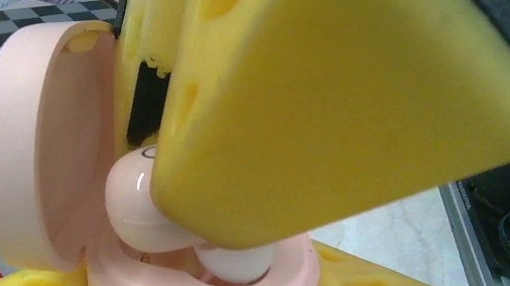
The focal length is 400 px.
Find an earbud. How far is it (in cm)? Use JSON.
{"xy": [139, 225], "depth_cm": 5.0}
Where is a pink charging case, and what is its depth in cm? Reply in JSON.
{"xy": [20, 192], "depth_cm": 4.8}
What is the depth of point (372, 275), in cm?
6.8
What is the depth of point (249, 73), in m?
0.033
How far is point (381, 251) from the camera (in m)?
0.357
